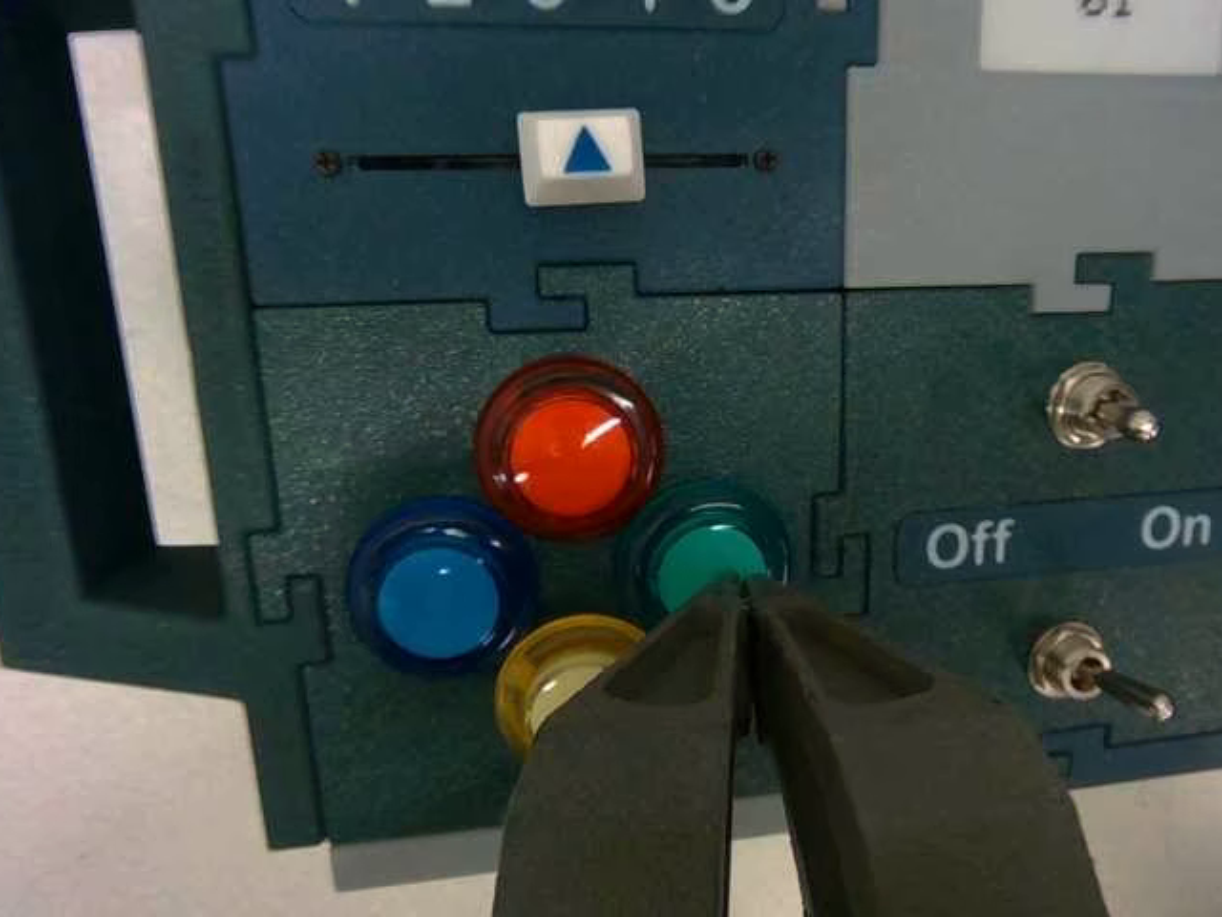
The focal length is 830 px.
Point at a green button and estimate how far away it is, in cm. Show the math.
Location: (711, 554)
Edges: (657, 579), (753, 542)
Span in pixels = sqrt((753 - 657)**2 + (579 - 542)**2) = 103 px
True span ~ 1.8 cm
Distance = focal length * true span / span in pixels = 830 * 1.8 / 103 = 14.5 cm
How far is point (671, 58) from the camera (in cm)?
13.2
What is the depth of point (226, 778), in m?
0.236
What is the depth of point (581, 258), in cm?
13.7
